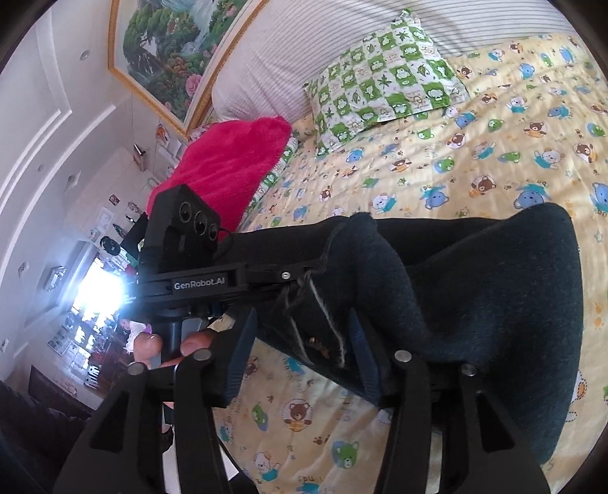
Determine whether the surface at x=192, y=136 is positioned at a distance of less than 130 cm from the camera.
yes

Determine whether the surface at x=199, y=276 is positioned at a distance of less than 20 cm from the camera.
yes

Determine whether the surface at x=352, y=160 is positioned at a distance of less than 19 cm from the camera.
no

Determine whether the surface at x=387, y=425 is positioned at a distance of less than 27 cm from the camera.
yes

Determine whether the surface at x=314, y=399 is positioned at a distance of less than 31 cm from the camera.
yes

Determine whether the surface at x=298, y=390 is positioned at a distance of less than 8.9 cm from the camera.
no

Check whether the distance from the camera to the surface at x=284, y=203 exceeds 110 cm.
no

